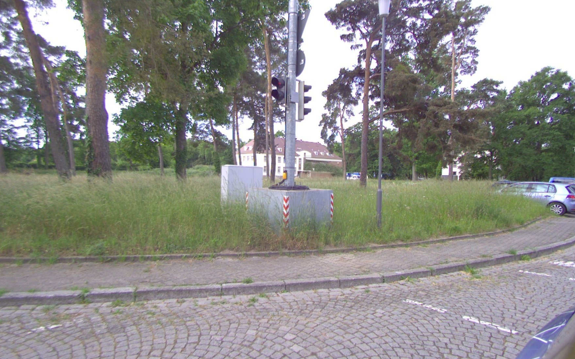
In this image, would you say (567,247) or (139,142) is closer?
(567,247)

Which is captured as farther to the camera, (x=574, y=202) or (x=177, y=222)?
(x=574, y=202)

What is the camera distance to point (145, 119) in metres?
19.1

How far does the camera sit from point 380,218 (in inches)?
286

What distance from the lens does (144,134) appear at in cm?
1613

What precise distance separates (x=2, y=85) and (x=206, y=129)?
29156mm

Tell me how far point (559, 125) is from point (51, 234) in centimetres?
9588

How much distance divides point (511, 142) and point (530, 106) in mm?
9743

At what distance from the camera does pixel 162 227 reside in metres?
5.99

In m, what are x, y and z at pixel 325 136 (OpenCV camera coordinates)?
(8.34, -9.05, 71.17)

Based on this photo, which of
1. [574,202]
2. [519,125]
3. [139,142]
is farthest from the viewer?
[519,125]

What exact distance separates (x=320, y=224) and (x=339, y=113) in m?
70.6

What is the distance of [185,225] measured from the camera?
6.31 meters

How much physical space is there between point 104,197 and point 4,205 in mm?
1616

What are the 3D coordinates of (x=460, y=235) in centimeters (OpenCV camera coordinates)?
(414, 130, 781)

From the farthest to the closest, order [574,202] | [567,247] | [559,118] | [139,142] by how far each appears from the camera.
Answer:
[559,118] → [139,142] → [574,202] → [567,247]

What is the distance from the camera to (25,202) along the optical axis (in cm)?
576

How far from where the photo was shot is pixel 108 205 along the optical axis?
6.33m

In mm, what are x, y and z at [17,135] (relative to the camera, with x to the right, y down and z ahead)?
(-61602, -9654, 73023)

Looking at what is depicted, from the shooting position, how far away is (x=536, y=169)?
74.3 metres

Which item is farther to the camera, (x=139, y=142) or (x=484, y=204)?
(x=139, y=142)

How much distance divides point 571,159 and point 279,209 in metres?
87.6

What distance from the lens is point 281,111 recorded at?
58845mm
